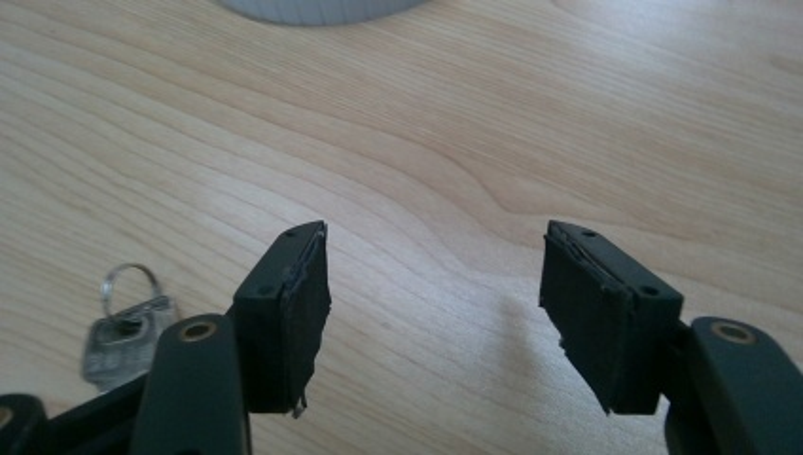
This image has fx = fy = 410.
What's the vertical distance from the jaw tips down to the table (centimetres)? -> About 2.5 cm
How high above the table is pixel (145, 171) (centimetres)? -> About 0.0 cm
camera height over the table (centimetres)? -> About 13.0 cm
